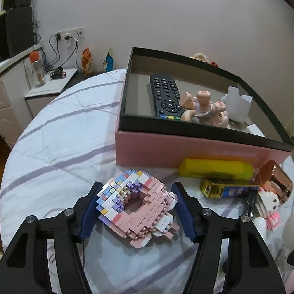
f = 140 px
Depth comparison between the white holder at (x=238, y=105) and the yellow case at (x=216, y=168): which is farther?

the white holder

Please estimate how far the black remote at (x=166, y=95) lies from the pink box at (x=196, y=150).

approx. 4.3 inches

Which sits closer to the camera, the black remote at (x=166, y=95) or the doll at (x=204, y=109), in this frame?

the doll

